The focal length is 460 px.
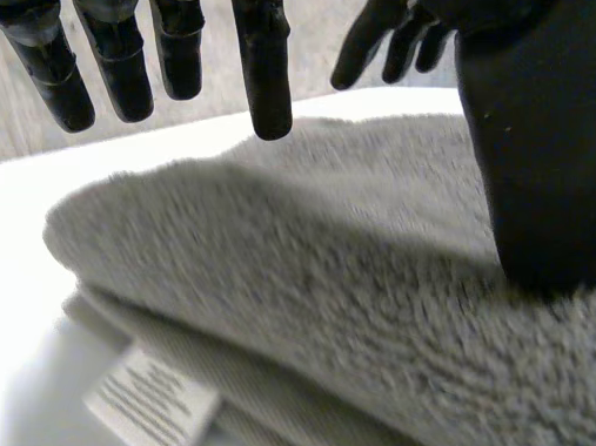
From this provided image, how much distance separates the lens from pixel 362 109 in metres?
0.726

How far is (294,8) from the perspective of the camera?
2.610ft

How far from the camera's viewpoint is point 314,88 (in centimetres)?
86.3

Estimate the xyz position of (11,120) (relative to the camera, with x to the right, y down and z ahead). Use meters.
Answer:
(-0.365, -0.131, 0.568)

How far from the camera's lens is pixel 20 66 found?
1.847 feet

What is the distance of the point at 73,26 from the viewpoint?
59.0 centimetres

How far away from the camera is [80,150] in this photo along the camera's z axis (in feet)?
1.974

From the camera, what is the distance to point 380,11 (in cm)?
22.6

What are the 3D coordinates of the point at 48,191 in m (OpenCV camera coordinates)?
(-0.256, -0.032, 0.459)

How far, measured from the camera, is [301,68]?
0.833 meters

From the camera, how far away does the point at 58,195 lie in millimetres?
451

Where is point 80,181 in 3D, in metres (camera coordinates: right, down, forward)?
(-0.236, -0.045, 0.488)
